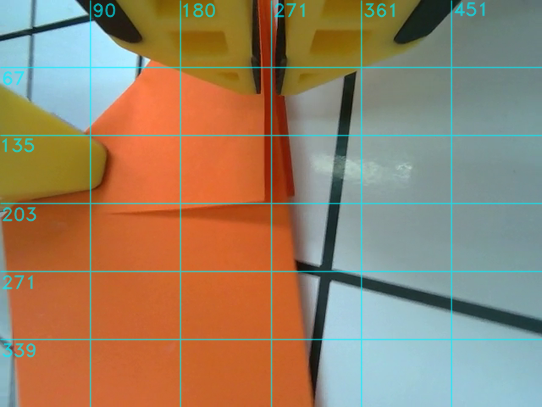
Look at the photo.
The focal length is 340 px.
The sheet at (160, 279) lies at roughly 5.4 inches from the camera.
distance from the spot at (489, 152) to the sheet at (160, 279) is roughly 4.9 inches
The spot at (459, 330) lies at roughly 3.6 inches from the camera.
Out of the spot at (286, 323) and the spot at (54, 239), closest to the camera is the spot at (286, 323).
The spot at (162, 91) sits 5.3 inches from the camera.
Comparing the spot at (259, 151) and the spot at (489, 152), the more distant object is the spot at (259, 151).
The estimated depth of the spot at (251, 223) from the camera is 4.7 inches.
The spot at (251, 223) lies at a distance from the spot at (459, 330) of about 2.8 inches.
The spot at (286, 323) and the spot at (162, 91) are 4.0 inches apart.
